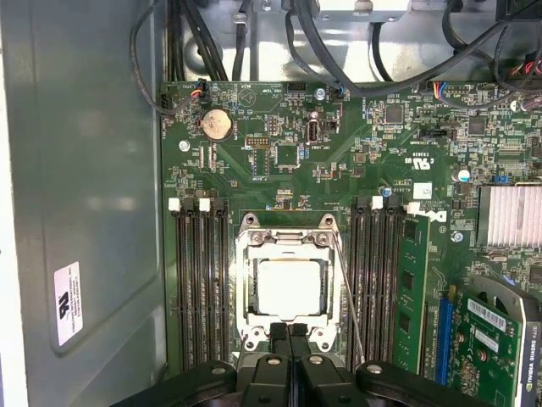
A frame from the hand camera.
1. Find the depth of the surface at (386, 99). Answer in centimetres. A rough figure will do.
The surface at (386, 99) sits about 23 centimetres away.
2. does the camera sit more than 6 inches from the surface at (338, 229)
Yes.
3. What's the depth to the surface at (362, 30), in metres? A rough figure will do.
Close to 0.24 metres.
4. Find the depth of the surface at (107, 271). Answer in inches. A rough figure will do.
I'd say 7 inches.
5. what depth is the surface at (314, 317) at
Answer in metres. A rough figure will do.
Approximately 0.24 metres.
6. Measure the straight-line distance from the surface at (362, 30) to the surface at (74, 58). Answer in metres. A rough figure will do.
0.19 metres
